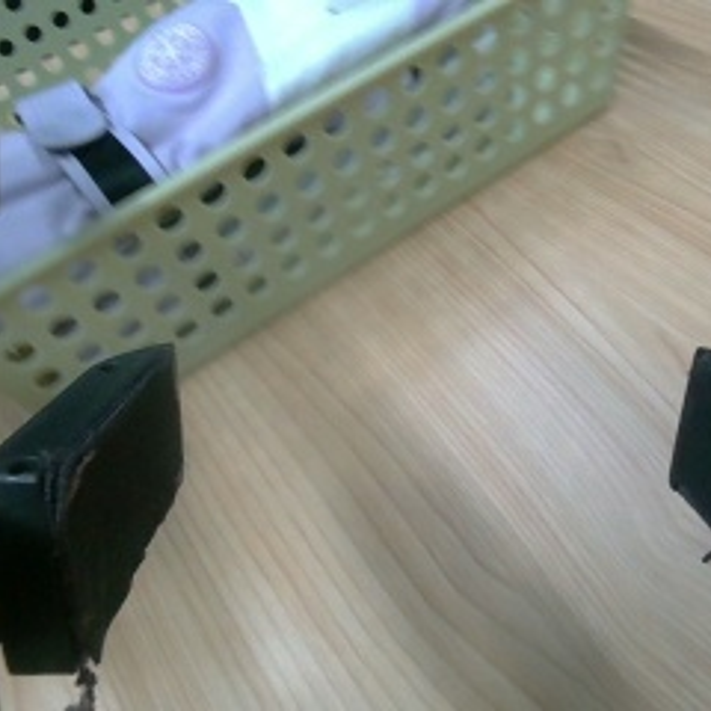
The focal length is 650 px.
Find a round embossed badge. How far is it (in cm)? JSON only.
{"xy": [179, 51], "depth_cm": 23.6}
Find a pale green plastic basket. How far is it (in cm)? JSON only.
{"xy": [241, 235], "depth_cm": 21.0}
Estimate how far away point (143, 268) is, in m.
0.195
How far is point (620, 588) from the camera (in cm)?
17.8
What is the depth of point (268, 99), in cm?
22.2
